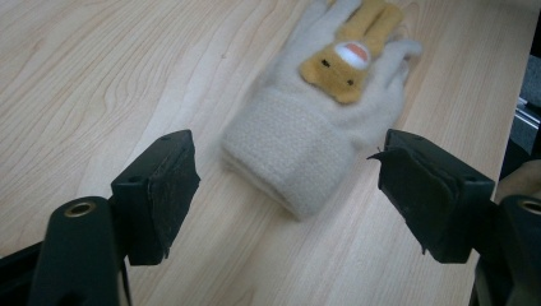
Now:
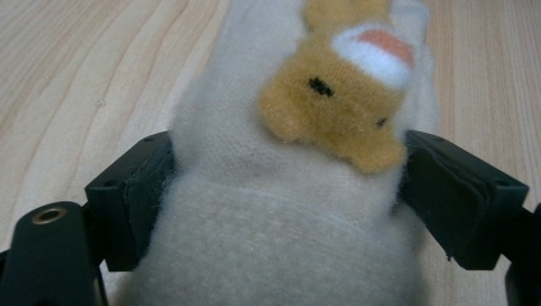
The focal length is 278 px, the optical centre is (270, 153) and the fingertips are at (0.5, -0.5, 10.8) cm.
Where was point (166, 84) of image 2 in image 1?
[257, 53]
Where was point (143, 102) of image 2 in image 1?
[245, 60]
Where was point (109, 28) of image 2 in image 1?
[230, 15]
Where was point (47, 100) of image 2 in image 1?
[198, 49]
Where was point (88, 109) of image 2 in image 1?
[217, 58]
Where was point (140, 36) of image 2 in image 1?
[246, 23]
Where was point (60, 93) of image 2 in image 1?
[204, 47]
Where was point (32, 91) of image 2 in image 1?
[190, 42]
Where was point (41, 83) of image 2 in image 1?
[195, 39]
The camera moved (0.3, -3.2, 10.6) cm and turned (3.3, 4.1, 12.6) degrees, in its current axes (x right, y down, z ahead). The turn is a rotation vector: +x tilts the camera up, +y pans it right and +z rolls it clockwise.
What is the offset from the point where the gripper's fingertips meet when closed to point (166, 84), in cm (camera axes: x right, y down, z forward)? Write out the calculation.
Match in image 1: (257, 53)
Lens distortion: small
Without the rotation = (257, 53) rotated by (-3.3, -4.1, -12.6) degrees = (218, 77)
Disparity in x = 218 - 166 = 52 px
Pixels from centre = 218 - 270 = -52 px
Depth = (focal length * move right - pixels from centre * move ahead) / disparity = (278 * 0.3 - (-52) * 10.6) / 52 = (83.4 - (-551.2)) / 52 = 634.6 / 52 = 12.2 cm
Right of the camera = (x - centre x) * depth / focal length = (166 - 270) * 12.2 / 278 = -4.6 cm
Down from the camera = (y - centre y) * depth / focal length = (84 - 153) * 12.2 / 278 = -3.0 cm
From the fingertips = (right, down, depth) - fingertips = (-4.6, -3.0, 12.2) - (0.5, -0.5, 10.8) = (-5.1, -2.5, 1.4) cm
Is that point where the fingertips would close? no
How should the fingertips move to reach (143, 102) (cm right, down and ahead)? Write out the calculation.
Match in image 1: (245, 60)
Lens distortion: small
Without the rotation = (245, 60) rotated by (-3.3, -4.1, -12.6) degrees = (208, 86)
Disparity in x = 208 - 143 = 65 px
Pixels from centre = 208 - 270 = -62 px
Depth = (focal length * move right - pixels from centre * move ahead) / disparity = (278 * 0.3 - (-62) * 10.6) / 65 = (83.4 - (-657.2)) / 65 = 740.6 / 65 = 11.4 cm
Right of the camera = (x - centre x) * depth / focal length = (143 - 270) * 11.4 / 278 = -5.2 cm
Down from the camera = (y - centre y) * depth / focal length = (102 - 153) * 11.4 / 278 = -2.1 cm
From the fingertips = (right, down, depth) - fingertips = (-5.2, -2.1, 11.4) - (0.5, -0.5, 10.8) = (-5.7, -1.6, 0.6) cm
Is that point where the fingertips would close? no
